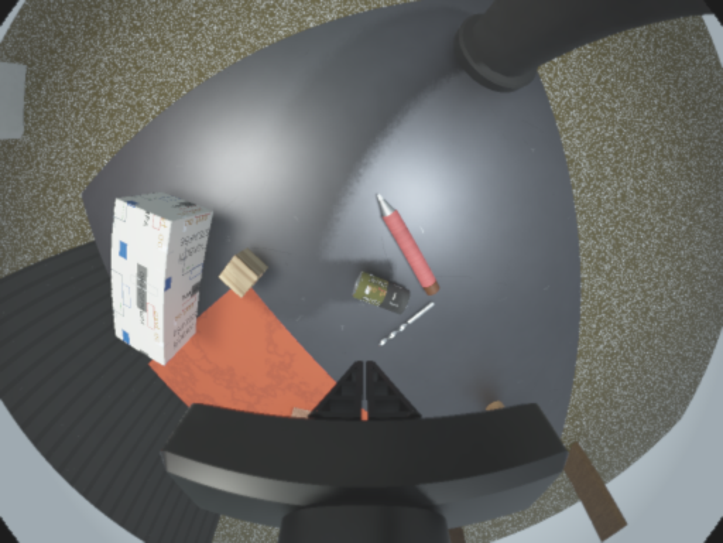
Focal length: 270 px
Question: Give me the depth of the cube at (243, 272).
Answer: 23 centimeters

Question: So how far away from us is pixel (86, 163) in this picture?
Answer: 75 centimeters

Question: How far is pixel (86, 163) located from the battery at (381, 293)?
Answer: 153 centimeters

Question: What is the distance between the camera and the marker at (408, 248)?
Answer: 24 centimeters

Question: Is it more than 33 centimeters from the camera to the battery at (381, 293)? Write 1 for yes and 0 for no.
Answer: 0

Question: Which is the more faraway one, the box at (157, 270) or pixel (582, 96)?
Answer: pixel (582, 96)

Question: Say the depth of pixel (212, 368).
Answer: 31 centimeters

